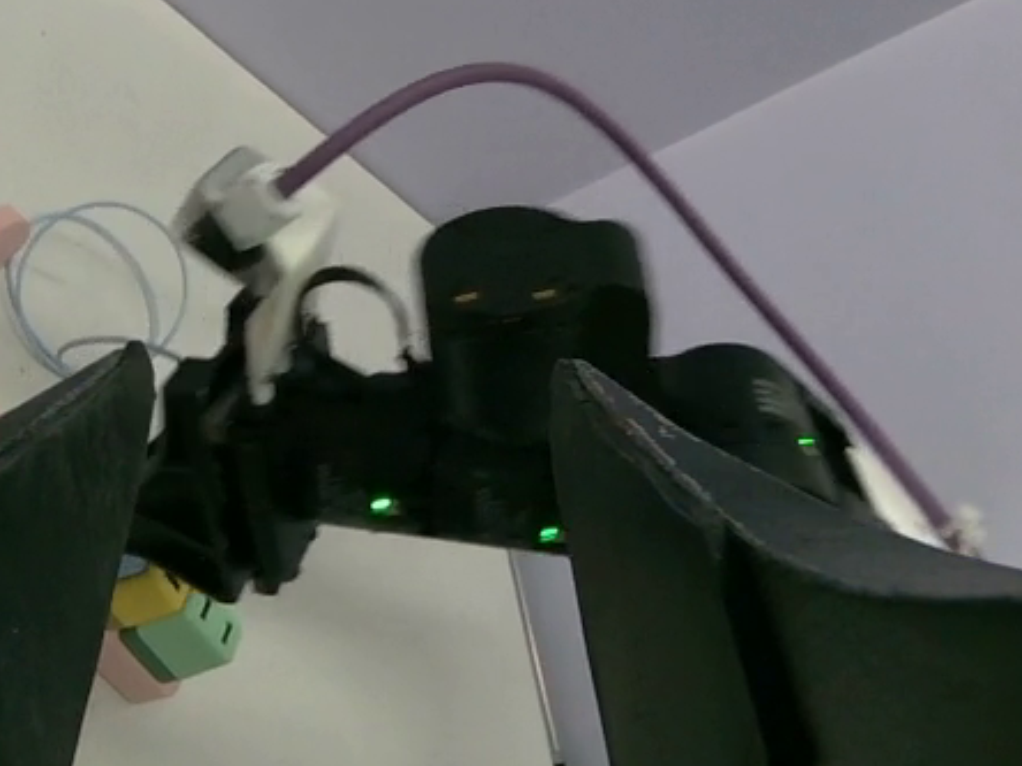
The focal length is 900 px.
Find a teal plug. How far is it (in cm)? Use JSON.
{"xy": [187, 642], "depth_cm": 43.9}
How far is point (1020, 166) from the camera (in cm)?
87.5
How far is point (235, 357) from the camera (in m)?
0.32
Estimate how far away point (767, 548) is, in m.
0.07
